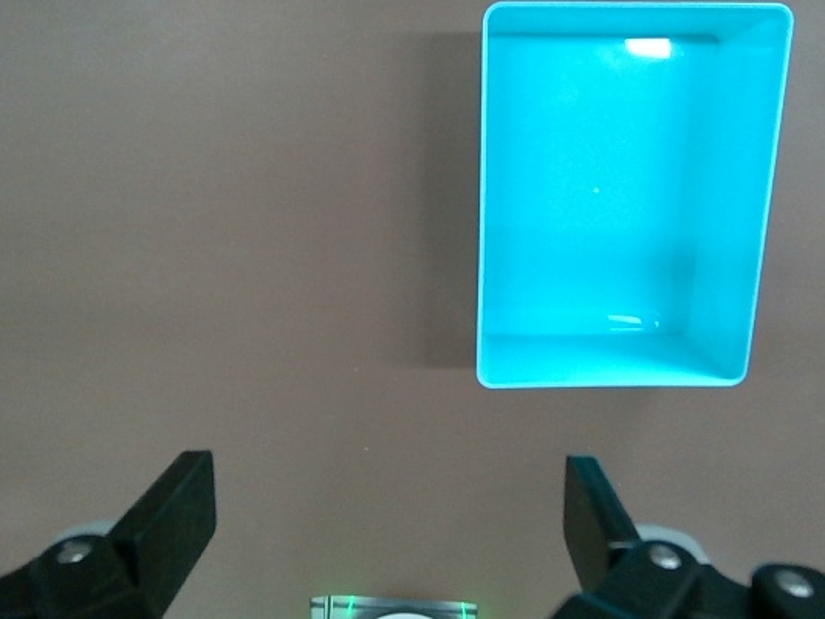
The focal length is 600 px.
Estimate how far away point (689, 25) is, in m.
0.520
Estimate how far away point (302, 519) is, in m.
0.677
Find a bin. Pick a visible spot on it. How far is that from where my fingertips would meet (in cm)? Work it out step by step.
Where the fingertips would meet: at (394, 468), depth ≈ 16.4 cm
Bin: at (632, 195), depth ≈ 59.2 cm
Forward = object depth - fingertip depth = 59.2 - 16.4 = 42.8 cm
Right of the fingertips ≈ 20.7 cm
Down from the fingertips ≈ -11.4 cm
Distance = √(forward² + right² + down²) = √(42.8² + 20.7² + (-11.4)²) = 48.9 cm
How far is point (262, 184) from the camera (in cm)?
58.9
